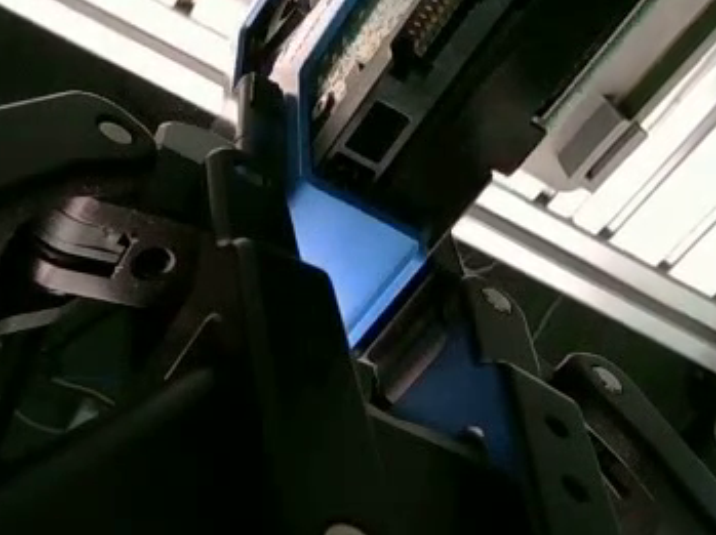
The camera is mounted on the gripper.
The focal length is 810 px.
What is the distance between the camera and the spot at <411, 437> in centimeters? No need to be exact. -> 9
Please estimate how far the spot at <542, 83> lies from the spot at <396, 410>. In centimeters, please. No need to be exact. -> 5
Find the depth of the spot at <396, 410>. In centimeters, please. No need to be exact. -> 13
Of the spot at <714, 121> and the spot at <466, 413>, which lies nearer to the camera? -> spot at <466, 413>
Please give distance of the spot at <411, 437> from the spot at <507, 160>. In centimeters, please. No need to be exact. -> 5
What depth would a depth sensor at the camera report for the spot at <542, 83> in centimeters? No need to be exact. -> 12
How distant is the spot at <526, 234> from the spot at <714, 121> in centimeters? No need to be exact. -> 10
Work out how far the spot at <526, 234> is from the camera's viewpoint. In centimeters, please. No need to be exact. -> 43
